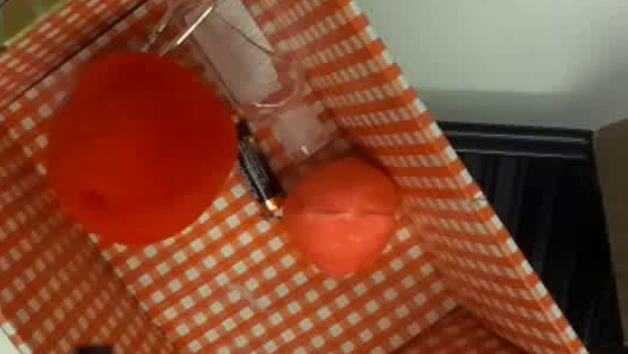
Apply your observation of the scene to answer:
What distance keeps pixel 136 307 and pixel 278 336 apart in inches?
2.87

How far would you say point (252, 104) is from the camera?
1.340 feet

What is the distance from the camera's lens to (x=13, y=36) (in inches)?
11.40

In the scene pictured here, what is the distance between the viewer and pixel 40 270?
1.197ft

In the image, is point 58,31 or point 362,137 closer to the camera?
point 58,31

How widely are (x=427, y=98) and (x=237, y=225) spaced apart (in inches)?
4.79

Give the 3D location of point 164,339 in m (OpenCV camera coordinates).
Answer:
(-0.075, 0.081, 0.426)

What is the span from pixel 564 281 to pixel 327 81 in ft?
0.541

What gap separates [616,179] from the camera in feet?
1.426

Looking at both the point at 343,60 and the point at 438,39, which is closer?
the point at 343,60

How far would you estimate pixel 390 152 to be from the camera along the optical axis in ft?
1.245

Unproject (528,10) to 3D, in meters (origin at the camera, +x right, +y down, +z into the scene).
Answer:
(0.104, -0.082, 0.467)

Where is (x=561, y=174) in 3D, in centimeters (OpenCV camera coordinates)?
(11.8, 0.0, 44.9)

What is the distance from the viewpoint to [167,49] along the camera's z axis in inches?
16.05

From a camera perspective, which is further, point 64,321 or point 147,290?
point 147,290

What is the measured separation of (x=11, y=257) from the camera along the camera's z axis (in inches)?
13.81

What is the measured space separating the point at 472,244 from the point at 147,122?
0.140 metres

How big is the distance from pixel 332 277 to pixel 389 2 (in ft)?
0.463

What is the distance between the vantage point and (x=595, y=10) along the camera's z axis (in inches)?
18.55

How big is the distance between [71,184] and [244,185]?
9.8 centimetres

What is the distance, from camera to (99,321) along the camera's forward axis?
38.2 centimetres

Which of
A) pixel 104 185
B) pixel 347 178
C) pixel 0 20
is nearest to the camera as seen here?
pixel 0 20

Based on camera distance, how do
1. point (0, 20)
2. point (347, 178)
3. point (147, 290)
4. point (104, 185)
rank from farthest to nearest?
point (147, 290), point (347, 178), point (104, 185), point (0, 20)
